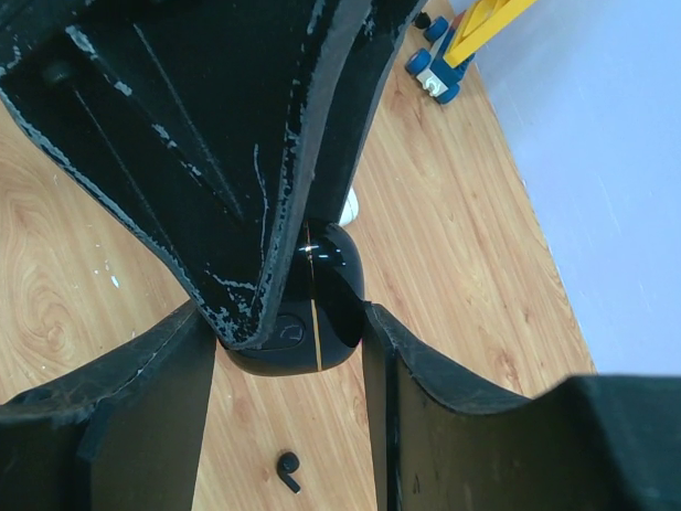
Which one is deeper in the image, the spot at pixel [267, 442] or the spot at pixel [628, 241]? I think the spot at pixel [628, 241].
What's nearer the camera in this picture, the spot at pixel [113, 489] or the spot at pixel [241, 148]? I'd say the spot at pixel [113, 489].
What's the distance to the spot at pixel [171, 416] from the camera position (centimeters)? It's roughly 9.2 cm from the lens.
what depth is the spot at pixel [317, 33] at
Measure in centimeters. Maybe 6.9 cm.
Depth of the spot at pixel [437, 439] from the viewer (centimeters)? The camera is 6.0 cm from the spot at pixel [437, 439].
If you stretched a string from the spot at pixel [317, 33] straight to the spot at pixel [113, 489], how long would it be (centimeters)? Roughly 7.2 cm in a straight line.
